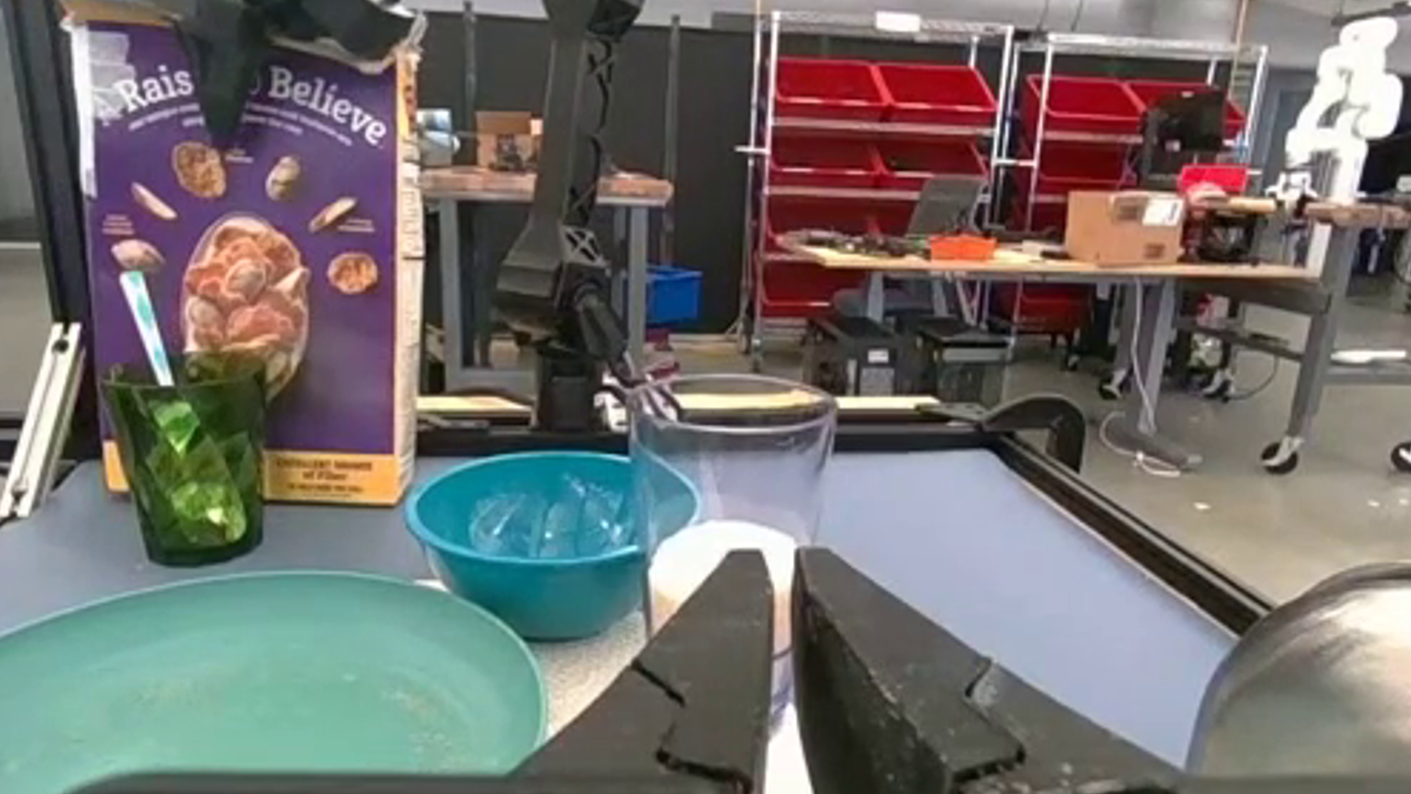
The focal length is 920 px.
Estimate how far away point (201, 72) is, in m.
0.50
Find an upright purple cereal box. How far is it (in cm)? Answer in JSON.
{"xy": [241, 244], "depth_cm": 54.9}
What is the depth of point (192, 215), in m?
0.54
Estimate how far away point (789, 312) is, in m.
3.90
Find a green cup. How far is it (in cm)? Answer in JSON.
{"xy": [187, 464], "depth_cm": 46.0}
